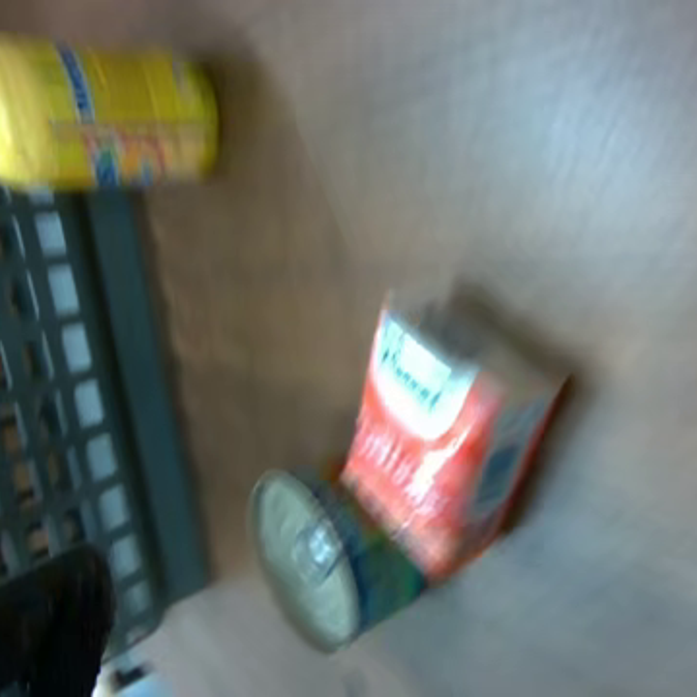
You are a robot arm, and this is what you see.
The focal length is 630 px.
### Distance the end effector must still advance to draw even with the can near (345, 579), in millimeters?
Looking down the gripper's axis, the fingertips are behind the can near (345, 579) by 97 mm.

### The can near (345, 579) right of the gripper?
No

